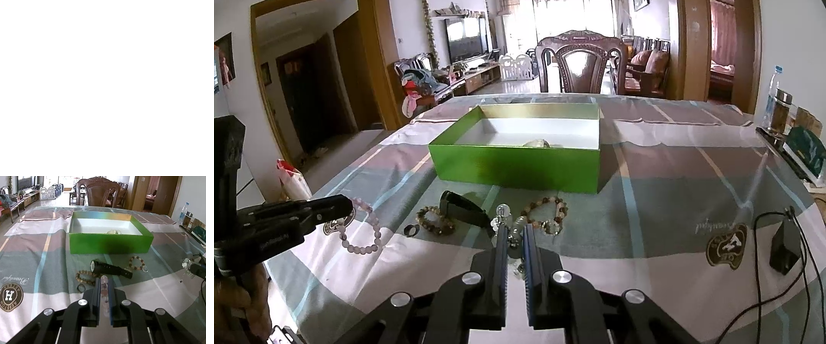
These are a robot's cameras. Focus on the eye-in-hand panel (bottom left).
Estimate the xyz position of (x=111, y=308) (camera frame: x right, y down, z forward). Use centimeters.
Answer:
(0.6, 3.5, 7.5)

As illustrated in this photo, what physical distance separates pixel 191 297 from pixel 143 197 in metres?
2.377

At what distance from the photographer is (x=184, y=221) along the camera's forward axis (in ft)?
2.576

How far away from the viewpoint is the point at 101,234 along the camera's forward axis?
30.2 centimetres

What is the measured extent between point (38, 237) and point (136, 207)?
231.3 cm

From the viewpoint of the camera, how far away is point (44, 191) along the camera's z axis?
355.9cm

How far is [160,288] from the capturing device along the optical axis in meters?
0.276

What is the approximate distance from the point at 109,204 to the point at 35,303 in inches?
104.69

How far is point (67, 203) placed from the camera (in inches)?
136.05

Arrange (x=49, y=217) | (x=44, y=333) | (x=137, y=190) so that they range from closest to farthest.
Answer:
(x=44, y=333) < (x=49, y=217) < (x=137, y=190)

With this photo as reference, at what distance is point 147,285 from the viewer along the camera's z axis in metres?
0.281

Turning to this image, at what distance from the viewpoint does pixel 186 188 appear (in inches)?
30.43

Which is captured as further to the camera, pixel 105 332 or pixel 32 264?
pixel 32 264

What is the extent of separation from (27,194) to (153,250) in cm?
457.2

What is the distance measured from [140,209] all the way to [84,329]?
2527 mm

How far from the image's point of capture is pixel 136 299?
0.802ft

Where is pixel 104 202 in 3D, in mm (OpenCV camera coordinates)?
(17, -578, 1018)

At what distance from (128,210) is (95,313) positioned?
860 millimetres

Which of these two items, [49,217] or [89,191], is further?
[89,191]

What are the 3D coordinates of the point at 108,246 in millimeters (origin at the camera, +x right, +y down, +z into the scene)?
(18, -41, 336)

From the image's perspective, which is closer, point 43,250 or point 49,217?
point 43,250

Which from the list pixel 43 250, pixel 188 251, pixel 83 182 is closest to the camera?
pixel 43 250

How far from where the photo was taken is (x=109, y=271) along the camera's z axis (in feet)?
0.923
